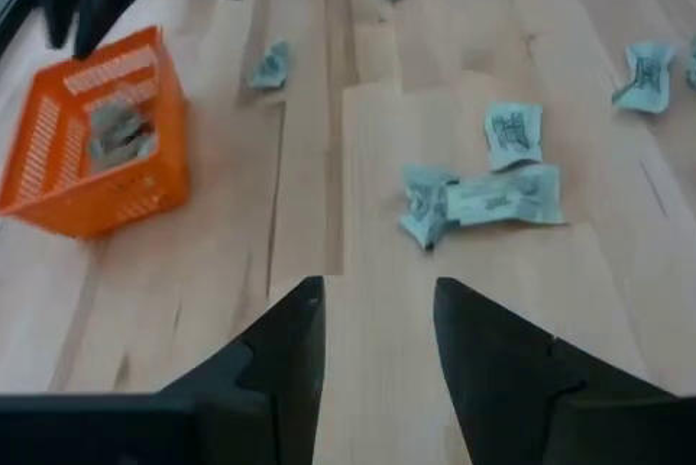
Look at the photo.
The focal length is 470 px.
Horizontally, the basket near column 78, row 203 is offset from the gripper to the left.
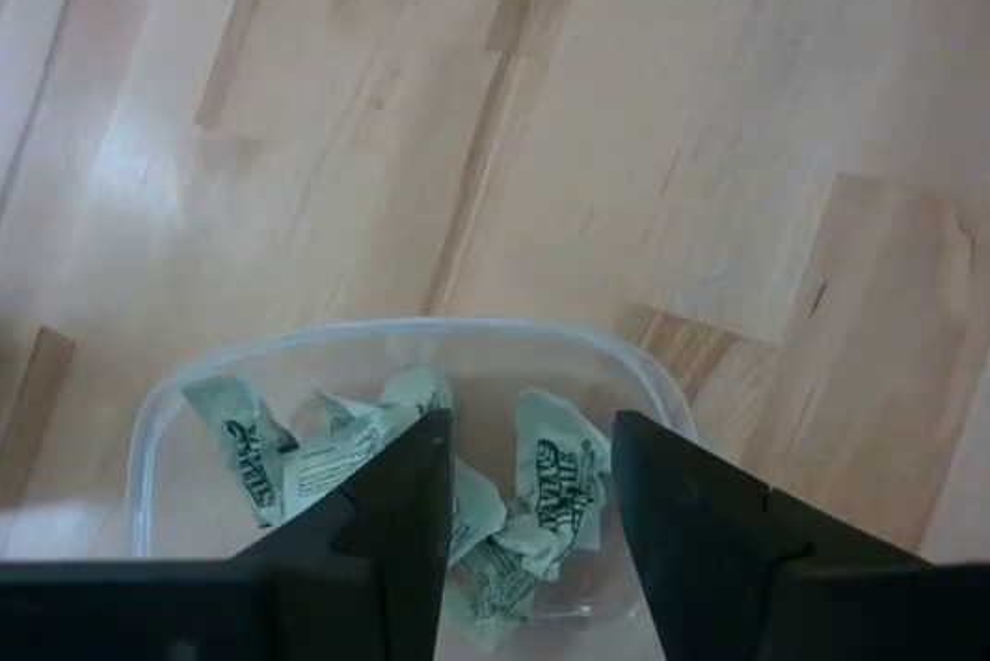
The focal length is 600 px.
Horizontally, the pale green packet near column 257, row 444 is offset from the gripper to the left.
